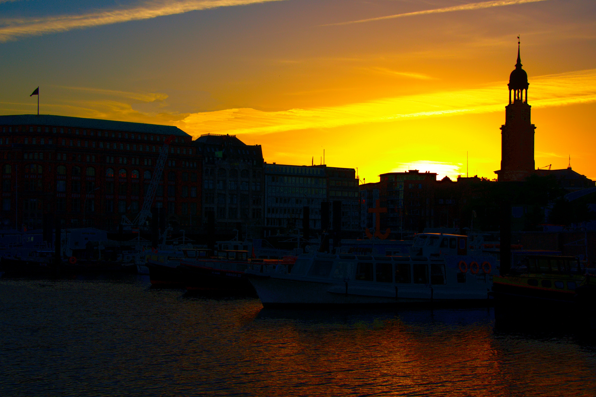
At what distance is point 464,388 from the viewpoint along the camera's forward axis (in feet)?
91.4

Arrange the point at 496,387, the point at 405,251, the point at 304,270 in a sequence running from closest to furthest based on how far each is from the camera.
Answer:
1. the point at 496,387
2. the point at 304,270
3. the point at 405,251

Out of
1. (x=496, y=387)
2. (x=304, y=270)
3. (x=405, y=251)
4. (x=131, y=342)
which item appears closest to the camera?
(x=496, y=387)

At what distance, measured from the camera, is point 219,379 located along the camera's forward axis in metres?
28.4

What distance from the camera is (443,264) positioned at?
49.8 m

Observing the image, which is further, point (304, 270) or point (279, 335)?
point (304, 270)

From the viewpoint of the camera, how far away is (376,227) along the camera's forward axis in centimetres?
7706

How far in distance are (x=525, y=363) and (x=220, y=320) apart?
20.8m

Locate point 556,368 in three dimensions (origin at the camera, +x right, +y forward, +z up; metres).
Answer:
(12.30, 31.01, -8.09)

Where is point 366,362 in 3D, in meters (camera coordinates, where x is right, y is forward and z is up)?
(3.40, 32.12, -8.12)

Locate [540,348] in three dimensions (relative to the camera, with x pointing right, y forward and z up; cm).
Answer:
(1313, 3534, -815)

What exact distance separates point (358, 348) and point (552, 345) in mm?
10869

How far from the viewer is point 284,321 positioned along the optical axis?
42890 millimetres

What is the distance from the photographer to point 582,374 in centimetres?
3000

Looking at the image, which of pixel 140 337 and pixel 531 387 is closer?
pixel 531 387

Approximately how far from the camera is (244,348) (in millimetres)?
34824

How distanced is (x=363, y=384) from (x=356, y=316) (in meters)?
17.4

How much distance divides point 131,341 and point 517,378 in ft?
68.1

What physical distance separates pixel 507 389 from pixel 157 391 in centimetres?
1476

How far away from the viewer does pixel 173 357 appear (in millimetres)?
32579

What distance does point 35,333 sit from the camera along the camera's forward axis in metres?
39.0

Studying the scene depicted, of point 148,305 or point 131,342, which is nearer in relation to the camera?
point 131,342

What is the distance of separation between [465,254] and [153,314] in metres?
24.7
